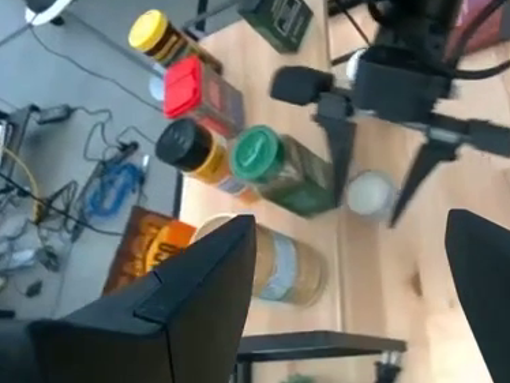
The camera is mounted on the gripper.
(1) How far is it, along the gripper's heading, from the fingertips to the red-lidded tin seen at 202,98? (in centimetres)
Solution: Around 34.3 centimetres to go.
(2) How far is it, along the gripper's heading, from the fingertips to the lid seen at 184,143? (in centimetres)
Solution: Around 25.4 centimetres to go.
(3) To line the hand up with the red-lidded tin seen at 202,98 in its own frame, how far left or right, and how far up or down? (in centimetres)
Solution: It's 12.8 centimetres left and 4.3 centimetres down.
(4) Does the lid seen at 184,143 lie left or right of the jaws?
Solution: For the lid seen at 184,143, it's left.
